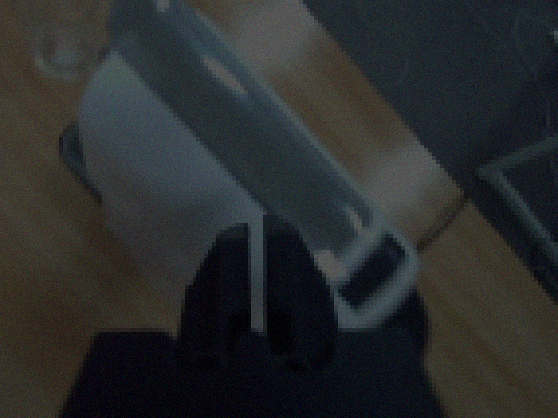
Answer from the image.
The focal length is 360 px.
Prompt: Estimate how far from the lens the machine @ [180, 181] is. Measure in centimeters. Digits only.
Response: 18.3

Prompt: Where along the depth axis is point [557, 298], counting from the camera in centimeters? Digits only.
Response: 173.1

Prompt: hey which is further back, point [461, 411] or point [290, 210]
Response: point [461, 411]

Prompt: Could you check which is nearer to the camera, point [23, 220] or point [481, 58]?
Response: point [23, 220]

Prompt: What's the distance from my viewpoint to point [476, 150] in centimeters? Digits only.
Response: 183.2

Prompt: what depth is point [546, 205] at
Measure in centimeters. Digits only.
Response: 191.0

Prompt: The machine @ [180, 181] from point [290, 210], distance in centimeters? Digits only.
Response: 5.8

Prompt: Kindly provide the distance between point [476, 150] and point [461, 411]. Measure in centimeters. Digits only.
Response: 163.1

